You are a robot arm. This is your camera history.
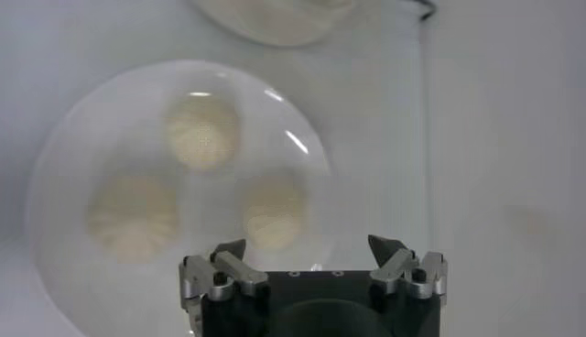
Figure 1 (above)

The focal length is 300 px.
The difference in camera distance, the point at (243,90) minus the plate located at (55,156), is nine centimetres.
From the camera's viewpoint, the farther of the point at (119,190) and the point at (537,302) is the point at (537,302).
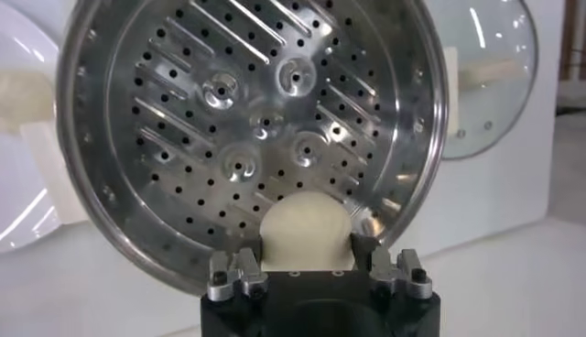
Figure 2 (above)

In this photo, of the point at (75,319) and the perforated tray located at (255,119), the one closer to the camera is the perforated tray located at (255,119).
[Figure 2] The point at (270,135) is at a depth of thirty centimetres.
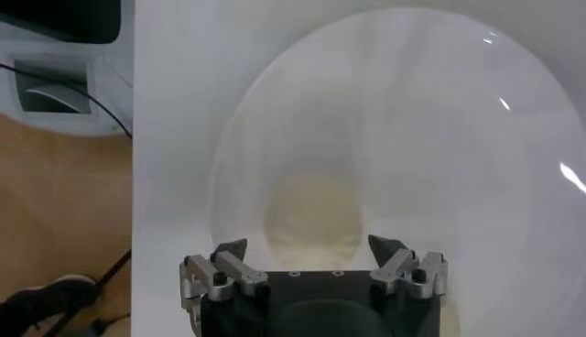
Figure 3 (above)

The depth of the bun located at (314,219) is twenty-six centimetres.
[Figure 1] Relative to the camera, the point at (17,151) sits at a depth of twenty-eight centimetres.
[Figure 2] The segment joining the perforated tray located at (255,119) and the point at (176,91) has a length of eight centimetres.
